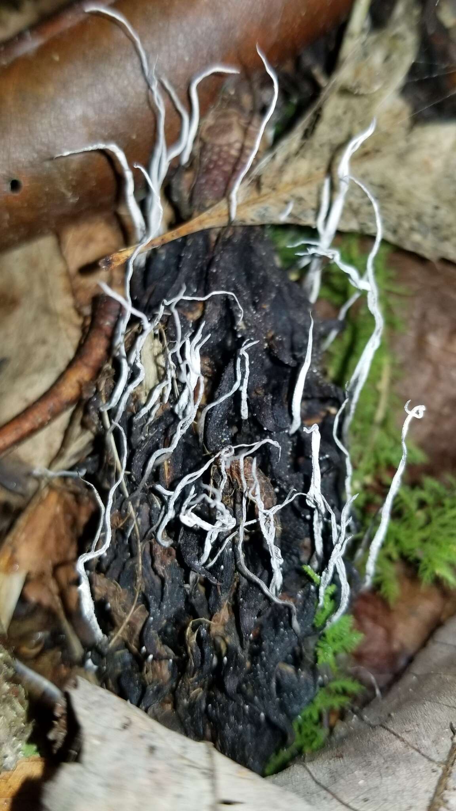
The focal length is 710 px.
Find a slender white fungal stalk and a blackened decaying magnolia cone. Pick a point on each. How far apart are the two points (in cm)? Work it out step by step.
Slender white fungal stalk: at (377, 314), depth ≈ 9.9 cm
Blackened decaying magnolia cone: at (182, 598), depth ≈ 10.5 cm
Difference across the image ≈ 5.0 cm
Depth difference = 10.5 - 9.9 = 0.6 cm
Distance = sqrt(difference across the image^2 + depth difference^2) = sqrt(5.0^2 + 0.6^2) = 5.0 cm
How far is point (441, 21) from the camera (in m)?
0.10
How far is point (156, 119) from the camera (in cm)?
10.9
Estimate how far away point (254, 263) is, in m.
0.11
